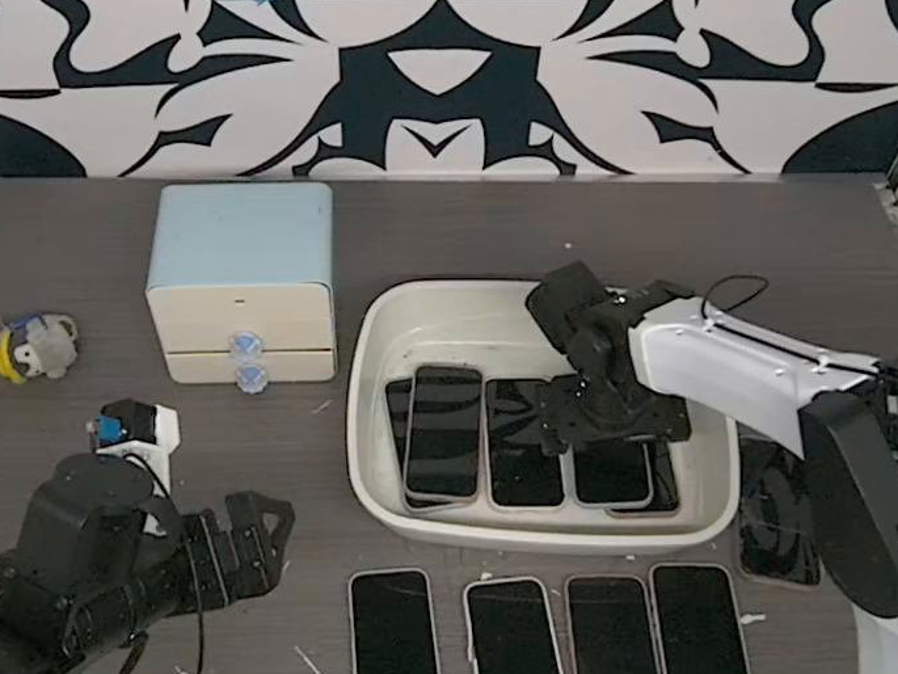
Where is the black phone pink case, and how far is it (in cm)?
(392, 610), 88.5 cm
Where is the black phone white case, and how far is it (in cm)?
(610, 618), 90.4 cm
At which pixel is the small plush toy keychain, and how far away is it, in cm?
(39, 348), 101.7 cm
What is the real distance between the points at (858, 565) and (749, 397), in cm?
11.7
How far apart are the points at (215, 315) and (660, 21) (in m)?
0.58
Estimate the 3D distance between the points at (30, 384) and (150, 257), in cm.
20.8
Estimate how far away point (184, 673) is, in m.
0.86
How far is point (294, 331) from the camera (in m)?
0.97
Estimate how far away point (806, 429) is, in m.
0.55
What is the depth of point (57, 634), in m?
0.54
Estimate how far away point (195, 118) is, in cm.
119.0
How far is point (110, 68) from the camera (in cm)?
114.2
